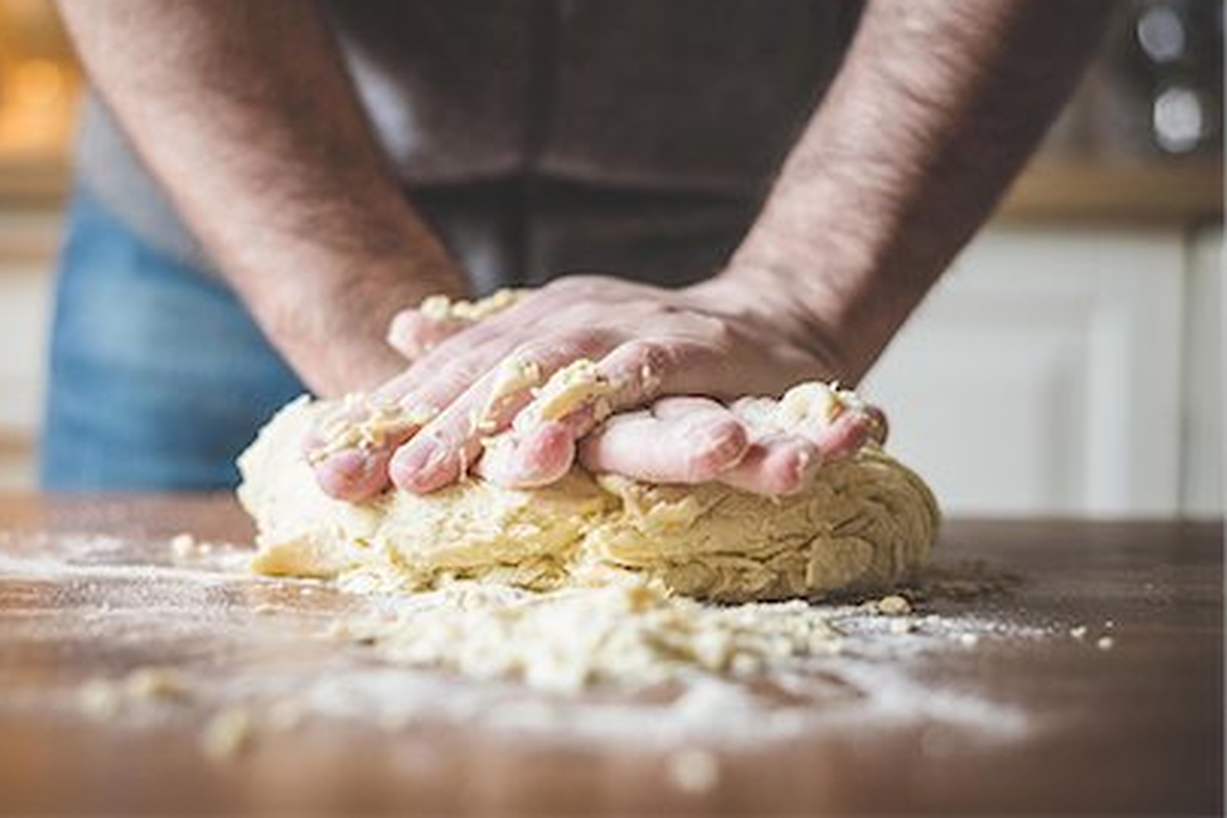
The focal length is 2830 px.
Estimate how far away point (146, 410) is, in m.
1.393
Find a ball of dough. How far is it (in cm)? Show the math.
Position in the image: (598, 525)
Edge pixels: (246, 507), (937, 525)
Span in the image = sqrt((937 - 246)^2 + (525 - 507)^2) = 691 px
True span ≈ 24.0 cm
Depth = focal length * true span / span in the image = 2830 * 24.0 / 691 = 98.3 cm
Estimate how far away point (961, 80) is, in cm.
116.8
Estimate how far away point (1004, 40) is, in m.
1.171
